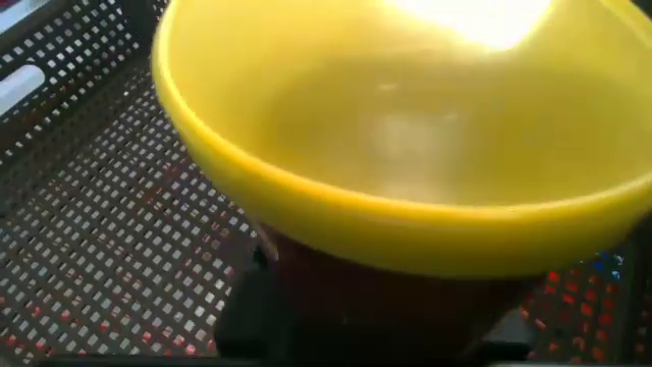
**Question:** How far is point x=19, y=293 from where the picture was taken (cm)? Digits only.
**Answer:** 24.1

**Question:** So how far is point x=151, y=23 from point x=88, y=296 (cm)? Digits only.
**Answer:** 25.2

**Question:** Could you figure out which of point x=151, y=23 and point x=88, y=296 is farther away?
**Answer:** point x=151, y=23

